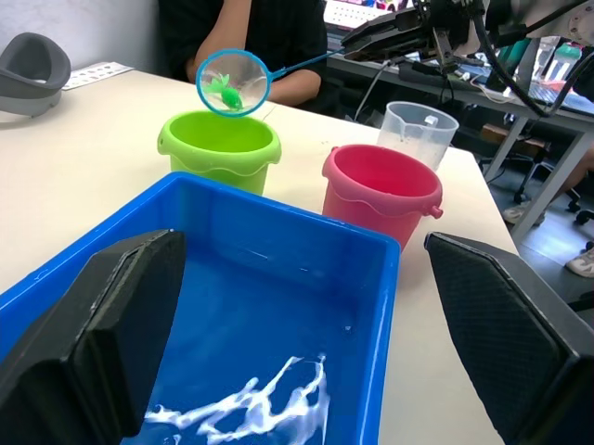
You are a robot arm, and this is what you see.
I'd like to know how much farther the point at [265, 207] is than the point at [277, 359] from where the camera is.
Approximately 38 mm.

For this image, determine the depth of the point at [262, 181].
Approximately 360 mm.

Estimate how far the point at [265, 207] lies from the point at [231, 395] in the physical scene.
Approximately 130 mm.

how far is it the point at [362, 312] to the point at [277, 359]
Approximately 67 mm.

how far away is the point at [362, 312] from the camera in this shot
Approximately 256 mm.

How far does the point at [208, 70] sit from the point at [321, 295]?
Approximately 222 mm.

